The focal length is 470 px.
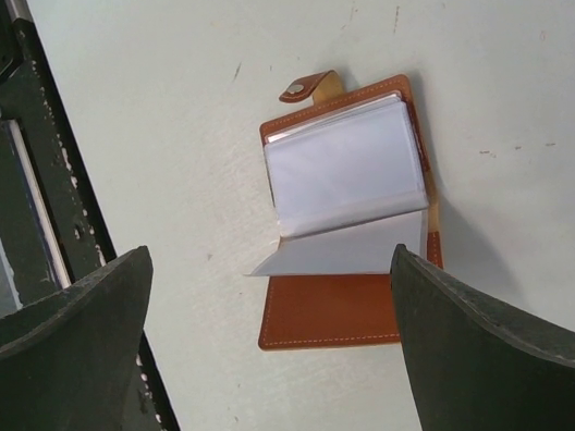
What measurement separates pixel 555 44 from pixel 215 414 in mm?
322

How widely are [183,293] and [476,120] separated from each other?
9.31 inches

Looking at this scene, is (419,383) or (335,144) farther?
(335,144)

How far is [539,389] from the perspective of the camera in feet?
0.224

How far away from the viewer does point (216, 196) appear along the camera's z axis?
1.119 ft

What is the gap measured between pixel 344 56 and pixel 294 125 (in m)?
0.053

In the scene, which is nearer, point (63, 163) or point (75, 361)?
point (75, 361)

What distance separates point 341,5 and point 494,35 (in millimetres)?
94

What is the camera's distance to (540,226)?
0.249 metres

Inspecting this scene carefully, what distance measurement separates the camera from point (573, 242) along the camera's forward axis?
243 mm

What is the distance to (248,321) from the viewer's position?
1.092 ft

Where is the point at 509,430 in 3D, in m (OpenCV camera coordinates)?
(0.036, 0.035, 0.077)

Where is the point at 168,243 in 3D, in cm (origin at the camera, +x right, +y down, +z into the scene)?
(-9.3, 2.1, 36.3)

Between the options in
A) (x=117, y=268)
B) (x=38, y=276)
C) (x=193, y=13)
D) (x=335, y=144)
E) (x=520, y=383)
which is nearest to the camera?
(x=520, y=383)

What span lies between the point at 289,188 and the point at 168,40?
0.522 ft

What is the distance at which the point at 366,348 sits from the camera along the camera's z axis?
0.964ft

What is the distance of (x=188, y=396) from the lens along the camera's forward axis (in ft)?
1.175

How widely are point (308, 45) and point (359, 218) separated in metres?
0.118

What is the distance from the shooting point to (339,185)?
11.29 inches

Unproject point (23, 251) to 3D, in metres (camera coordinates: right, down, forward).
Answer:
(-0.250, 0.034, 0.435)

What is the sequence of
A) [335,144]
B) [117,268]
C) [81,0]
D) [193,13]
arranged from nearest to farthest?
[117,268] < [335,144] < [193,13] < [81,0]

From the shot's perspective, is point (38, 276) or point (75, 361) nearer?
point (75, 361)

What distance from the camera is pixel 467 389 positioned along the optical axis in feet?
0.303
